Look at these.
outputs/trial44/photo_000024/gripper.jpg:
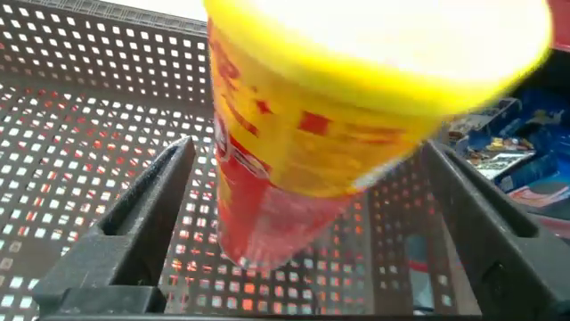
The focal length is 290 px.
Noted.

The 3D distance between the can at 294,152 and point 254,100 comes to 1.4cm.
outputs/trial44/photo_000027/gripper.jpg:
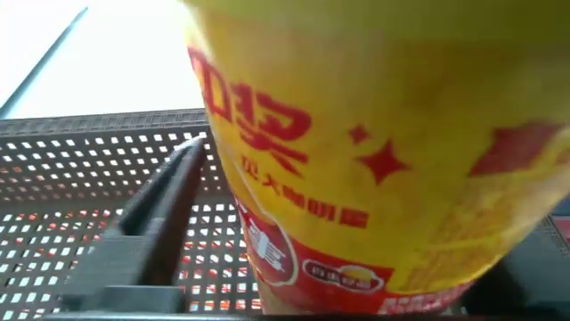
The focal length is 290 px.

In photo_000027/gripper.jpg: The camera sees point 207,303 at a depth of 19.4cm.
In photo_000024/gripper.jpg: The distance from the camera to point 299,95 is 4.8cm.
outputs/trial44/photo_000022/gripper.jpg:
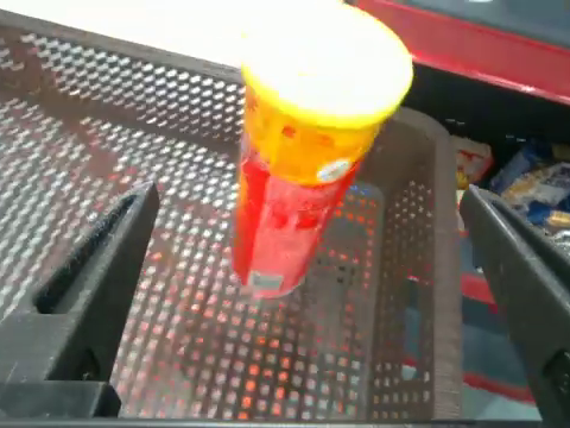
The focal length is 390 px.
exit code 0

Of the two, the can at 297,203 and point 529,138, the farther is point 529,138.
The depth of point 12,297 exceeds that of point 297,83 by 14.0cm.
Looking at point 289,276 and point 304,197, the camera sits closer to point 304,197.
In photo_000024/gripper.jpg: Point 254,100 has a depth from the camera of 5.4cm.
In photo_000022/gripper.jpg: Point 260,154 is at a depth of 17.1cm.
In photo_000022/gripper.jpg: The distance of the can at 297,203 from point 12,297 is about 24.1cm.
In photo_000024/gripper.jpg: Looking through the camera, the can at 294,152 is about 6.2cm away.
